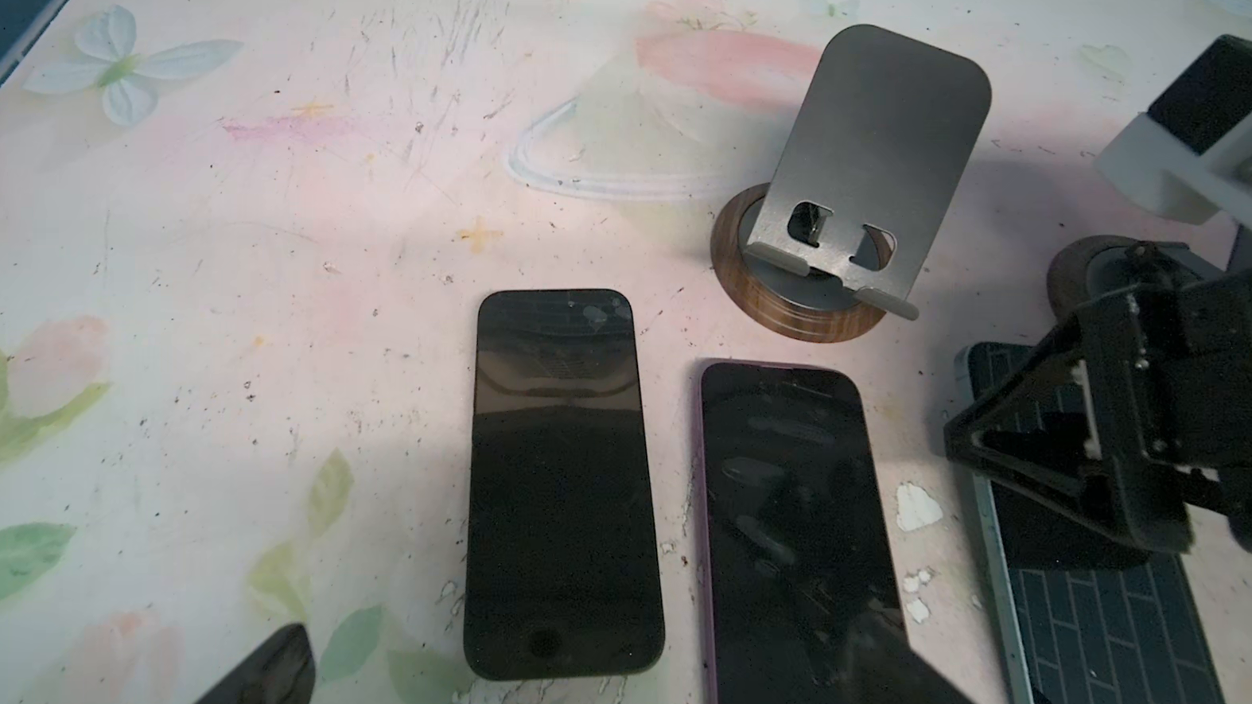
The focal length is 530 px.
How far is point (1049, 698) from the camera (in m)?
0.183
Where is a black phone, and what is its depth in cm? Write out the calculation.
Location: (564, 589)
Opposite edges: (470, 487), (649, 480)
Apparent size = √((649 − 470)² + (487 − 480)²) = 179 px
Actual size ≈ 7.3 cm
Depth = focal length × actual size ÷ apparent size = 530 × 7.3 ÷ 179 = 21.6 cm
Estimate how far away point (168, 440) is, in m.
0.224
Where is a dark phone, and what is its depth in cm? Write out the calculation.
Location: (797, 546)
Opposite edges: (708, 567), (891, 560)
Apparent size = √((891 − 708)² + (567 − 560)²) = 183 px
Actual size ≈ 7.2 cm
Depth = focal length × actual size ÷ apparent size = 530 × 7.2 ÷ 183 = 20.9 cm
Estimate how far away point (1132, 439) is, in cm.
14.0
